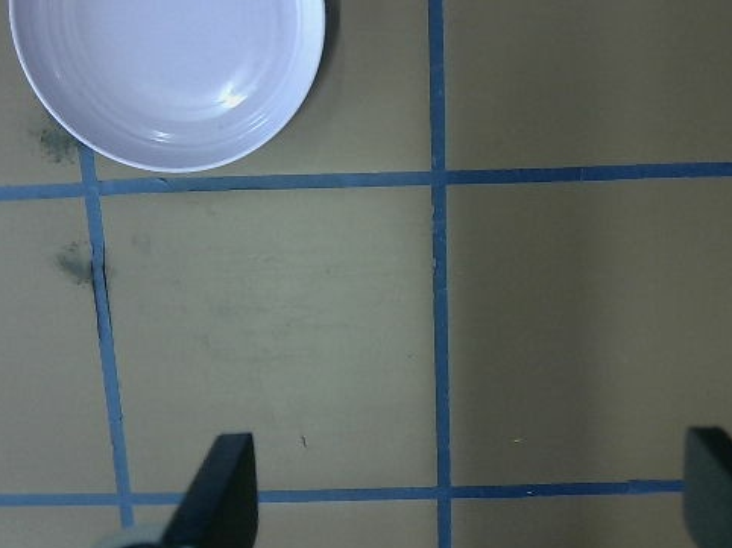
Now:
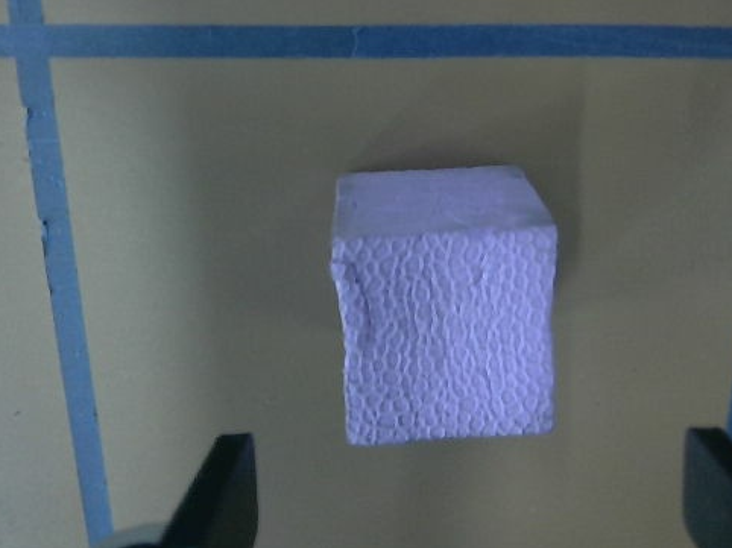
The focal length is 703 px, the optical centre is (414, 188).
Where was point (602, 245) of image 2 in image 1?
[698, 266]
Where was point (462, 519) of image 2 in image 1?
[630, 417]
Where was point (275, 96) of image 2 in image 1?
[544, 199]
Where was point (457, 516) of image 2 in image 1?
[628, 416]
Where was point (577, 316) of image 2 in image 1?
[687, 303]
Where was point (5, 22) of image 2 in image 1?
[427, 170]
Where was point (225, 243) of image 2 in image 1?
[516, 268]
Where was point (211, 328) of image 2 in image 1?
[507, 311]
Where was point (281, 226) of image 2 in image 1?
[543, 260]
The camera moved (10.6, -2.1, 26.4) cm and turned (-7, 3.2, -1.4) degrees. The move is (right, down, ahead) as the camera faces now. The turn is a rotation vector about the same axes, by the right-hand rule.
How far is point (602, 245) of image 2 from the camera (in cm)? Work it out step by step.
In image 1: (698, 266)
Lens distortion: small
With the camera's turn undone = (698, 266) rotated by (7, -3.2, 1.4) degrees = (651, 185)
Disparity in y = 185 - 245 = -60 px
Pixels from centre = 185 - 188 = -3 px
Depth = (focal length · move down - pixels from centre · move ahead) / disparity = (703 · (-2.1) - (-3) · 26.4) / (-60) = (-1476.3 - (-79.2)) / (-60) = -1397.1 / (-60) = 23.3 cm
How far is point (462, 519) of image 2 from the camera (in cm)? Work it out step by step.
In image 1: (630, 417)
Lens distortion: small
With the camera's turn undone = (630, 417) rotated by (7, -3.2, 1.4) degrees = (577, 327)
Disparity in y = 327 - 519 = -192 px
Pixels from centre = 327 - 188 = 139 px
Depth = (focal length · move down - pixels from centre · move ahead) / disparity = (703 · (-2.1) - 139 · 26.4) / (-192) = (-1476.3 - 3669.6) / (-192) = -5145.9 / (-192) = 26.8 cm
